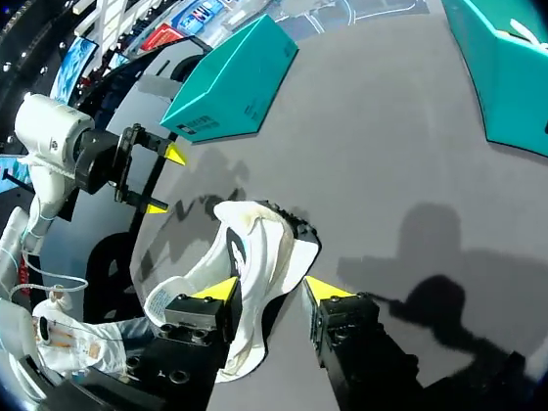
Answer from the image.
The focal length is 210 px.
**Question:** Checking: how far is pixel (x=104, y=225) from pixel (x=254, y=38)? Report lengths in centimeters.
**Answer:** 242.6 cm.

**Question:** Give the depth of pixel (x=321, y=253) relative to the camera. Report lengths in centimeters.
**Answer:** 24.3 cm.

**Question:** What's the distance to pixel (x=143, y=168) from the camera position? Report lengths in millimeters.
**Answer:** 2129 mm.

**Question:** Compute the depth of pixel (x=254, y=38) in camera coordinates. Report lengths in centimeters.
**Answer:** 34.9 cm.

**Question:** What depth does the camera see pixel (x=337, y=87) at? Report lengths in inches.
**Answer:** 12.4 in.

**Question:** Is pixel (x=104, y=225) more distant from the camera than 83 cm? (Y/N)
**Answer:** Y.

